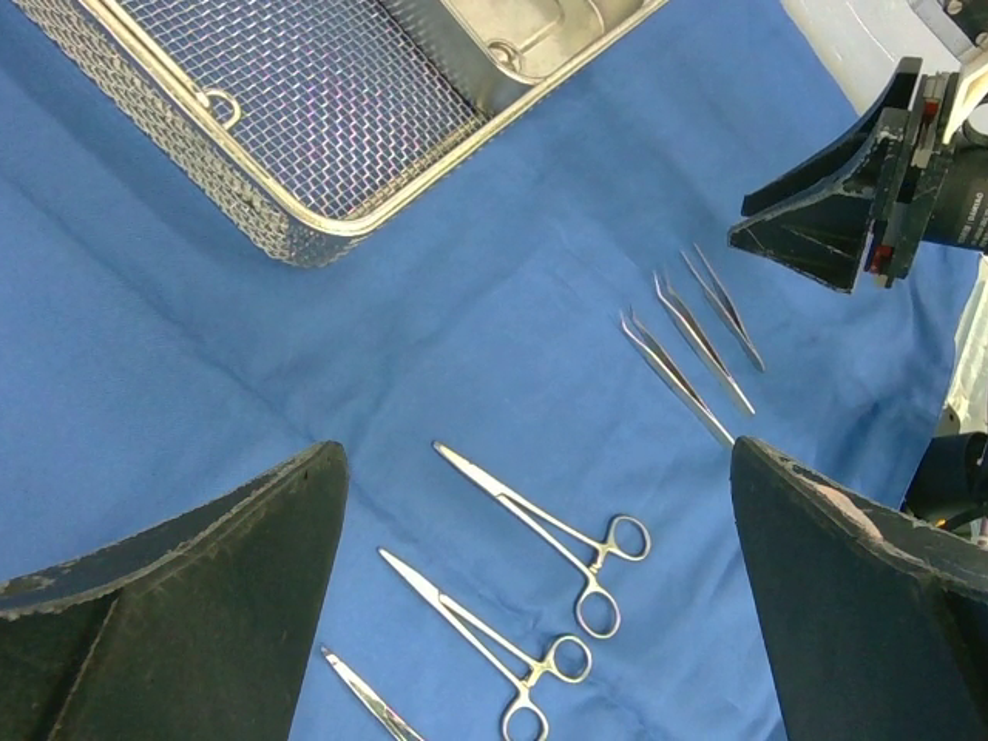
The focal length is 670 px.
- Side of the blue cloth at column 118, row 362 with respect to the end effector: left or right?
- With respect to the fingers, the blue cloth at column 118, row 362 is located on the left.
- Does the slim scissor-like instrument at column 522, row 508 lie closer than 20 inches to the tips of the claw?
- yes
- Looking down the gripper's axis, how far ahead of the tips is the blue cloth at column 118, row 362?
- The forward offset of the blue cloth at column 118, row 362 from the gripper's fingertips along the approach axis is 9.8 centimetres.
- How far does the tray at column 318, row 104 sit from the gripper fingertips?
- From the fingertips, the distance to the tray at column 318, row 104 comes to 27.4 centimetres.
